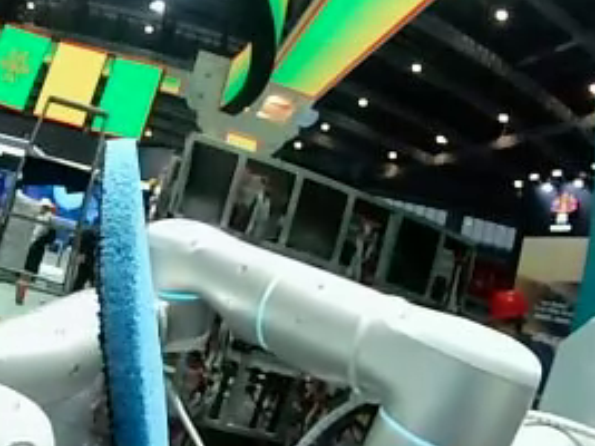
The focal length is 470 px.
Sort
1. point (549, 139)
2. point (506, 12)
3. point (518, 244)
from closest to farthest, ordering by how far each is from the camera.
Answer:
point (506, 12)
point (549, 139)
point (518, 244)

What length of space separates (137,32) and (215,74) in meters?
1.405

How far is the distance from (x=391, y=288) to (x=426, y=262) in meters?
0.270

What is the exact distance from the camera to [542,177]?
7.525 metres

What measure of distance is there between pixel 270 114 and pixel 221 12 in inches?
66.78

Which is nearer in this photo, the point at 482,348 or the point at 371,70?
the point at 482,348

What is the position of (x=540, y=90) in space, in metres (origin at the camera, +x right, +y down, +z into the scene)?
(3.413, -1.891, 5.713)

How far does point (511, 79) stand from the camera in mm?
5784

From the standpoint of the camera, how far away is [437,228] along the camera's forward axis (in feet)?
8.711

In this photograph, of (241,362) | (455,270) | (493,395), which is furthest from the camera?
(455,270)

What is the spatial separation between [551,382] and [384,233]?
2067 millimetres

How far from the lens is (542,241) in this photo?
24.996 ft

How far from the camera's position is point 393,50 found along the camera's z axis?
6.071 metres

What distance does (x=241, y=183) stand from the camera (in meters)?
2.336

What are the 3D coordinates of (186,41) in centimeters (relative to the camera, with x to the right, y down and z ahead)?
(-157.7, -287.9, 686.8)

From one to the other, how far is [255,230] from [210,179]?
33.5 centimetres

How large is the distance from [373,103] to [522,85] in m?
2.473

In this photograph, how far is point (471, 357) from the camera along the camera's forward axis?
32.0 cm

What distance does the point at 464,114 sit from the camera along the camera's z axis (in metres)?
6.899

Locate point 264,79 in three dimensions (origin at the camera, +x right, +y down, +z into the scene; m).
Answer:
(-0.374, -1.935, 6.164)

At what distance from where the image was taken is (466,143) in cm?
757.8

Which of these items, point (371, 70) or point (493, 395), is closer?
point (493, 395)

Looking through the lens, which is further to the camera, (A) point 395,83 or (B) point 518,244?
(B) point 518,244
